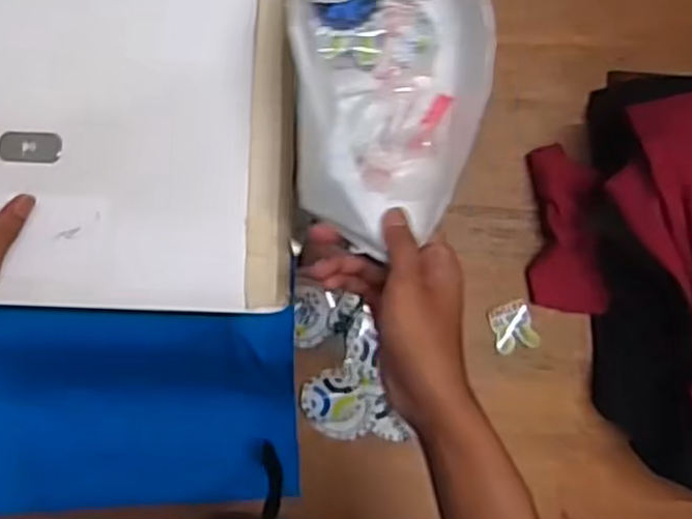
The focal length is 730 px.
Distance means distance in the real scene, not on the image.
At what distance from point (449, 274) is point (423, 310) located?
36 mm

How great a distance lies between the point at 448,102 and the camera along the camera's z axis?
0.54 meters

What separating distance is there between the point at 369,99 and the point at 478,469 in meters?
0.25

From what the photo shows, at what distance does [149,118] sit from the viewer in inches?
21.39

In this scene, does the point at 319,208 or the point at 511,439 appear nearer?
the point at 319,208

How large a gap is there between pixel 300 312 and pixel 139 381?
16.9 centimetres

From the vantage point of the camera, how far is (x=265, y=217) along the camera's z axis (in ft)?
1.86

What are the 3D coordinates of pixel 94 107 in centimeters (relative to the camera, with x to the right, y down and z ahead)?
(-19.6, -11.9, 53.5)

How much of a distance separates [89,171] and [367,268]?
223mm

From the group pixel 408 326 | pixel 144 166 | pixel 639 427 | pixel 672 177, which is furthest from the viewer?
pixel 639 427

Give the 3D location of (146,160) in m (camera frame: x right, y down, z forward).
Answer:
(-0.155, -0.077, 0.545)

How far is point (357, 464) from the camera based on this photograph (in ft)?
2.56

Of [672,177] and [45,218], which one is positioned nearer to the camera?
[45,218]

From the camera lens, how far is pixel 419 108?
527 millimetres

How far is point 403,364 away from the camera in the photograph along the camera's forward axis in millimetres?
495

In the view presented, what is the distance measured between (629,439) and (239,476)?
365 mm

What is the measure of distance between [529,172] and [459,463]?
37.4 centimetres

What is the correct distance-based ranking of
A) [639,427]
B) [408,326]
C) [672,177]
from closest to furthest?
[408,326], [672,177], [639,427]

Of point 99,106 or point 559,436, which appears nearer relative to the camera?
point 99,106

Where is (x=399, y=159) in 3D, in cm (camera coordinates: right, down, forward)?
(3.7, -7.7, 55.0)

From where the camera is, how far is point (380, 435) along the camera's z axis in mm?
748

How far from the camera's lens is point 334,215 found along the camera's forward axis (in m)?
0.51

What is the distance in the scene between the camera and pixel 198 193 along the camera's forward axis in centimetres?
55.6
